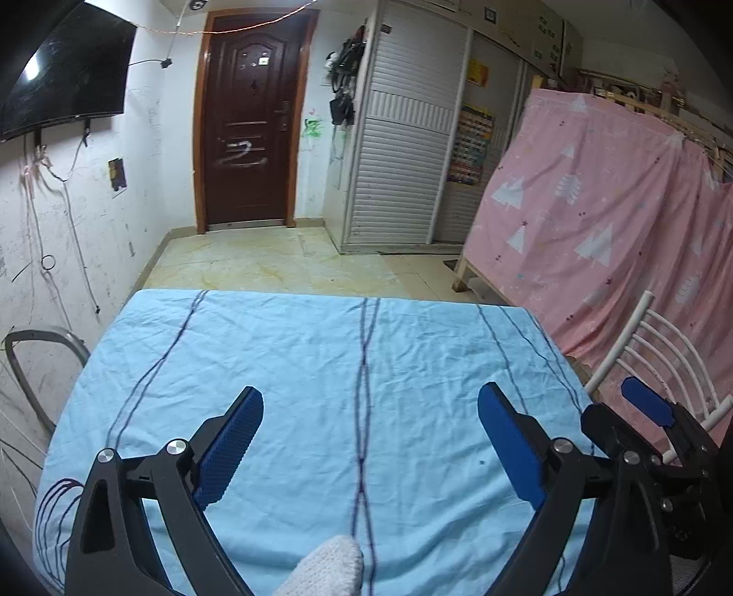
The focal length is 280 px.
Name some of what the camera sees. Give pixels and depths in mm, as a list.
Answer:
- dark brown panelled door (250,119): 1752 mm

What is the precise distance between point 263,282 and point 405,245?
45.65 inches

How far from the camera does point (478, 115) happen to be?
1.711 m

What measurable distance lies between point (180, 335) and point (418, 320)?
0.895ft

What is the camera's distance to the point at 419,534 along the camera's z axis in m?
0.141

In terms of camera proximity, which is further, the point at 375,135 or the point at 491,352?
the point at 375,135

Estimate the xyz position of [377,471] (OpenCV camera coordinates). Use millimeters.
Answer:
(7, 117, 183)

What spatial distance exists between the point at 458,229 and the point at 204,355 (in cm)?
245.5

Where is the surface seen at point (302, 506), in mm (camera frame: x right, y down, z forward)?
(-44, 130, 152)

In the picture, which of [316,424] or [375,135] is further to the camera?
[375,135]

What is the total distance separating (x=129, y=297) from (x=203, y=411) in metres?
1.689

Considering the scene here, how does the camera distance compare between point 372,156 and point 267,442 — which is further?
point 372,156

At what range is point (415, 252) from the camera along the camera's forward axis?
229.3 cm

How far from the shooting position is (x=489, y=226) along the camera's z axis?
153.3cm

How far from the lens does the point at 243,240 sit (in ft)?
6.924

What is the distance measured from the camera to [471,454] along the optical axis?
200mm

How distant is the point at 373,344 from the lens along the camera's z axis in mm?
292

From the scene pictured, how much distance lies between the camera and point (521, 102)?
5.419ft
